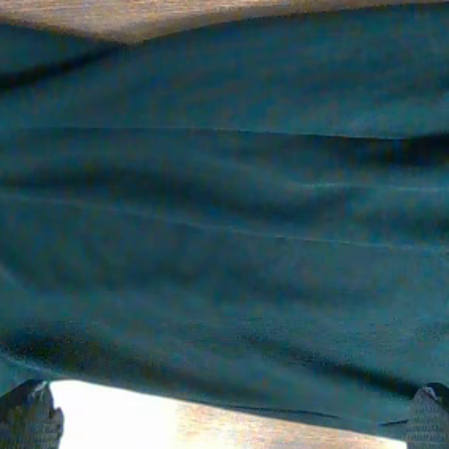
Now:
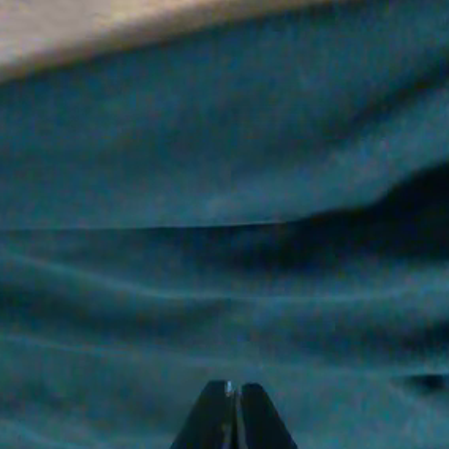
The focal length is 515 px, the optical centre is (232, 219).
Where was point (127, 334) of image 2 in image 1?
[262, 217]
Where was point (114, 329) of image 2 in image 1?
[253, 213]
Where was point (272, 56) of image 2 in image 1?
[414, 29]
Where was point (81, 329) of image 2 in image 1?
[225, 212]
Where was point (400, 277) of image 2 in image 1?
out of view
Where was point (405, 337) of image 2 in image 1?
out of view
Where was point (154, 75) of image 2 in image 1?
[330, 32]
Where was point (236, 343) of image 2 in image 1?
[347, 226]
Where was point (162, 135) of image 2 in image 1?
[328, 72]
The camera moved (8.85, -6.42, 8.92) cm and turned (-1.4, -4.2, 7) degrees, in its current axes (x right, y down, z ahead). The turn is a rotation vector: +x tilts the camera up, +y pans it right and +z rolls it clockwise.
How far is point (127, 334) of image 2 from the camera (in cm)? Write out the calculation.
Match in image 1: (262, 217)
Lens distortion: small
Without the rotation = (262, 217) rotated by (1.4, 4.2, -7) degrees = (299, 198)
Shift in x = 299 - 127 = 172 px
Pixels from centre = 299 - 232 = 67 px
Depth = (focal length * move right - pixels from centre * move ahead) / shift = (515 * 8.85 - 67 * 8.92) / 172 = (4557.75 - 597.64) / 172 = 3960.11 / 172 = 23.0 cm
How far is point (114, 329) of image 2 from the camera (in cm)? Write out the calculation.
Match in image 1: (253, 213)
Lens distortion: small
Without the rotation = (253, 213) rotated by (1.4, 4.2, -7) degrees = (289, 196)
Shift in x = 289 - 114 = 175 px
Pixels from centre = 289 - 232 = 57 px
Depth = (focal length * move right - pixels from centre * move ahead) / shift = (515 * 8.85 - 57 * 8.92) / 175 = (4557.75 - 508.44) / 175 = 4049.31 / 175 = 23.1 cm
